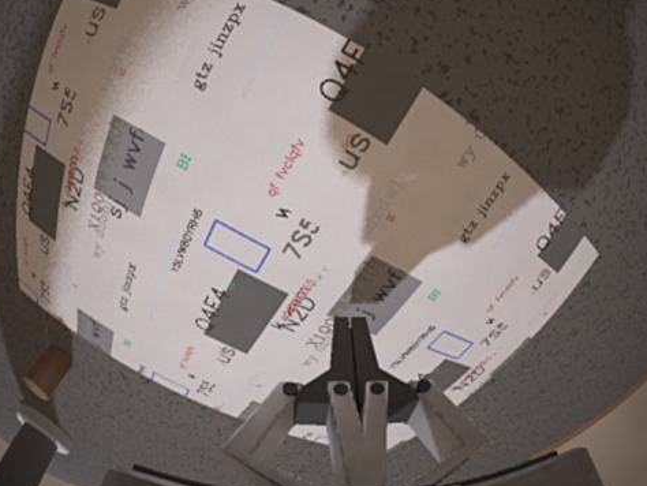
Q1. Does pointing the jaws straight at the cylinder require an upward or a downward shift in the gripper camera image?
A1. Down.

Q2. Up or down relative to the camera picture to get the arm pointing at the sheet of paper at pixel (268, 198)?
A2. Up.

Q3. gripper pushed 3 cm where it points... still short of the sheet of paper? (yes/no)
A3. No.

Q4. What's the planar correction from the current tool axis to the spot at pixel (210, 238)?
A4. Left: 5.6 cm, up: 3.4 cm.

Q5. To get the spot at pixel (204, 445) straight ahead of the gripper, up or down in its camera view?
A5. Down.

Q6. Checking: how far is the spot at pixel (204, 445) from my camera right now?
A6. 18.9 cm.

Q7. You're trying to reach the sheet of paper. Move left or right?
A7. Left.

